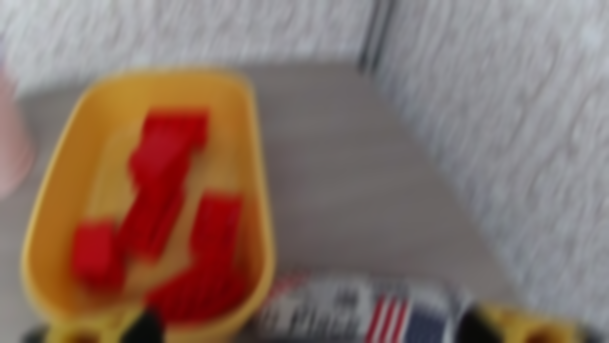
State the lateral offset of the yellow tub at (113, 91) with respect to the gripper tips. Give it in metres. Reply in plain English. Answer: I need to move sideways to line up with the yellow tub at (113, 91), and the move is 0.195 metres left.
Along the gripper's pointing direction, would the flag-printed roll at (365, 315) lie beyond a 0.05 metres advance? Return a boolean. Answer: true
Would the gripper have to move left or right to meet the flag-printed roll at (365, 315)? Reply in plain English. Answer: To grasp the flag-printed roll at (365, 315), the jaws have to slide right.
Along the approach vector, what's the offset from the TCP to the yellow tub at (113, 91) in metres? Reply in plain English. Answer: Ignoring sideways offset, the yellow tub at (113, 91) is ahead of the fingertips along the approach axis by 0.221 metres.
